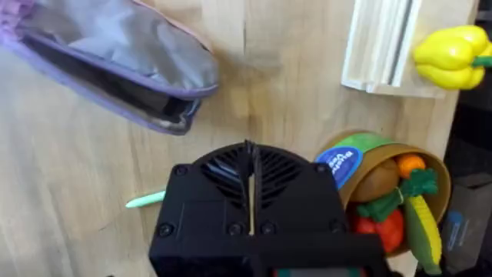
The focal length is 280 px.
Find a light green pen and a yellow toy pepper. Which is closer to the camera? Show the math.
Light green pen: at (152, 198), depth ≈ 33.6 cm
Yellow toy pepper: at (453, 52), depth ≈ 25.8 cm
Comparison: 25.8 < 33.6
Closer to the camera: yellow toy pepper
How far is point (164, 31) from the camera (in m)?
0.24
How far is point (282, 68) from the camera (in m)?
0.33
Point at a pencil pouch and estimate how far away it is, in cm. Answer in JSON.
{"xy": [104, 45], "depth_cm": 20.5}
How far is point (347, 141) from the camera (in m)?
0.35
